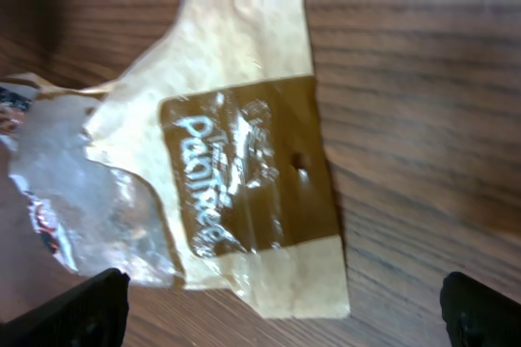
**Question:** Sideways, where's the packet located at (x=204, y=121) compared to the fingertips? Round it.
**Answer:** 4 centimetres left

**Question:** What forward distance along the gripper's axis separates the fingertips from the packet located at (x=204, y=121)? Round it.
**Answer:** 5 centimetres

